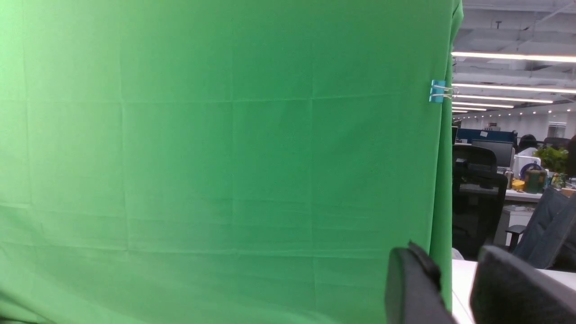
Measure the straight-line distance from pixel (x=428, y=57) to the green backdrop at pixel (x=225, y=158). Answer in a sentence. Answer: Measured in 3D, the distance from pixel (x=428, y=57) to the green backdrop at pixel (x=225, y=158) is 34 centimeters.
which one is more distant the green backdrop at pixel (x=225, y=158) or pixel (x=428, y=57)
Answer in a sentence. Answer: From the camera's viewpoint, the farther of the green backdrop at pixel (x=225, y=158) and pixel (x=428, y=57) is the green backdrop at pixel (x=225, y=158).
Pixel (x=502, y=170) — depth? Tell me briefly. Answer: Pixel (x=502, y=170) has a depth from the camera of 256 centimeters.
Report the point-to-point distance between pixel (x=369, y=206) and pixel (x=506, y=285). Answer in a sentence. Answer: Pixel (x=506, y=285) lies at a distance from pixel (x=369, y=206) of about 54 centimeters.
